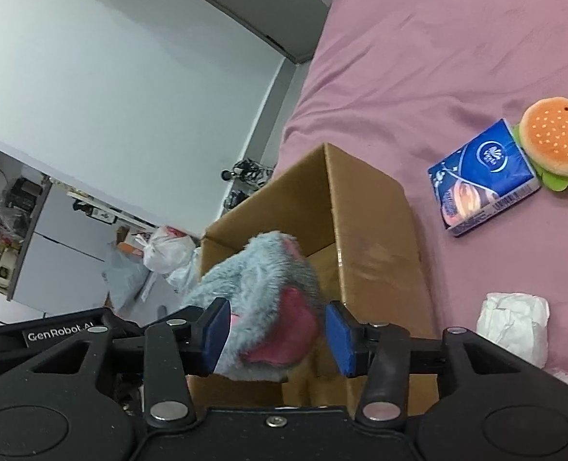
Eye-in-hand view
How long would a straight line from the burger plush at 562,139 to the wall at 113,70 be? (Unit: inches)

Approximately 52.6 inches.

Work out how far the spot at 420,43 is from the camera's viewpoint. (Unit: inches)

Approximately 12.3 inches.

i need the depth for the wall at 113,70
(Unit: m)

Approximately 1.109 meters.

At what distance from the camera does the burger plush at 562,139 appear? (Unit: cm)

Approximately 15.4 centimeters.

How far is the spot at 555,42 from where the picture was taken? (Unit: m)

Approximately 0.189 meters.

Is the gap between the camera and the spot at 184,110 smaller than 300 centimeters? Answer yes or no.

Yes.

